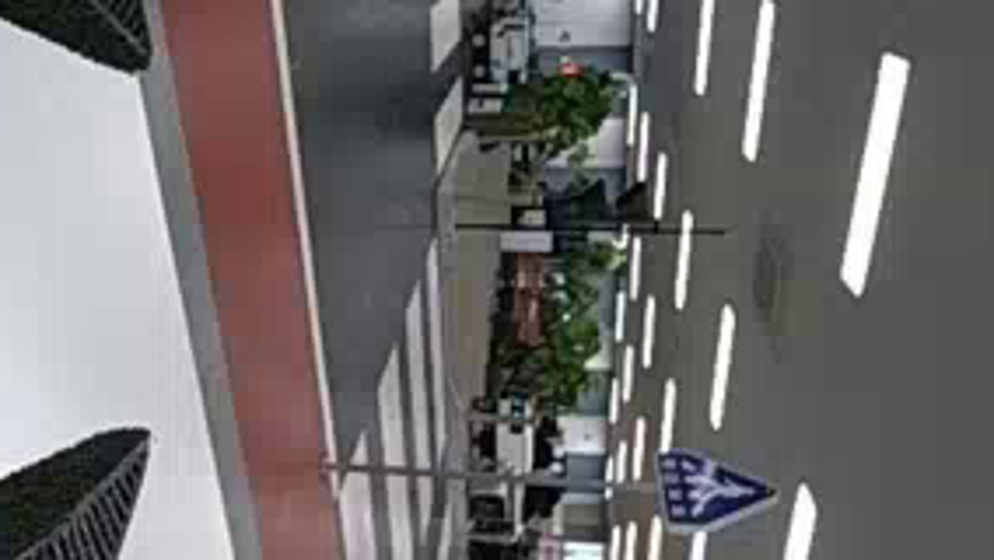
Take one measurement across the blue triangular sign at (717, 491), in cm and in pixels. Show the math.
Real span ≈ 49.2 cm
Edges: (659, 491), (775, 491)
Span in pixels = 775 - 659 = 116 px
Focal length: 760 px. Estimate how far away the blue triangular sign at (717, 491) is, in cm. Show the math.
Depth = focal length × real span / span in pixels = 760 × 49.2 / 116 = 322.3 cm
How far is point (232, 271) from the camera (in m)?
2.606
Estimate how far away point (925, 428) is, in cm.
332.7
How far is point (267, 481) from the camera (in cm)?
300.2
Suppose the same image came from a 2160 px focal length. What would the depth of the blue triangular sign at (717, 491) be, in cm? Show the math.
Depth = focal length × real span / span in pixels = 2160 × 49.2 / 116 = 916.1 cm
